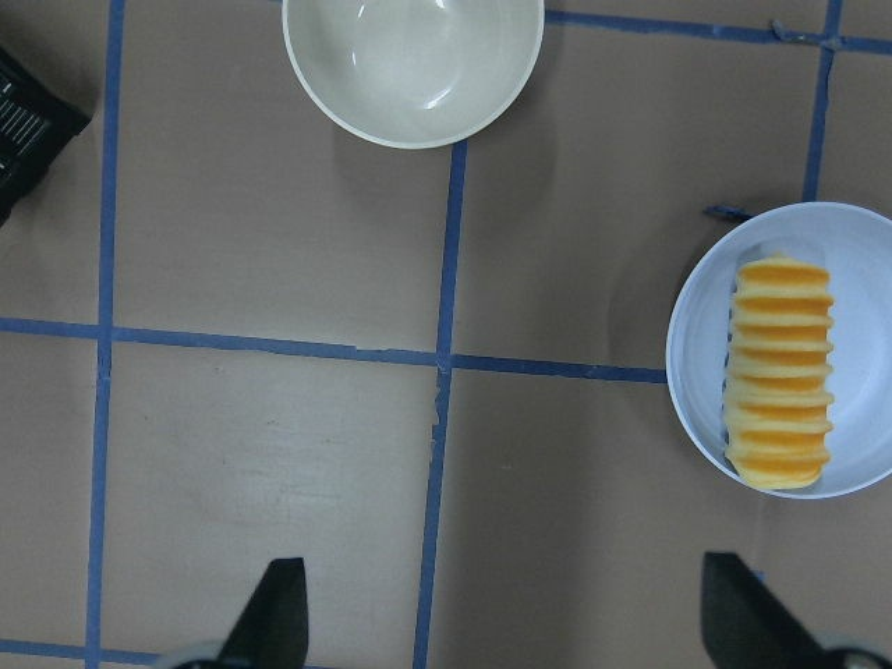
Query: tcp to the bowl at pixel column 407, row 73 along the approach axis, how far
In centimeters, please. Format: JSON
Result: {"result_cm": 29.9}
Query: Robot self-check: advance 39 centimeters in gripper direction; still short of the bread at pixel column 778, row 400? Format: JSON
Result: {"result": false}
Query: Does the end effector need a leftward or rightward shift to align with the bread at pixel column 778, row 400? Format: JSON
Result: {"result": "right"}
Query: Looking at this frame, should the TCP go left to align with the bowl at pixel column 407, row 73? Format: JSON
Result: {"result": true}
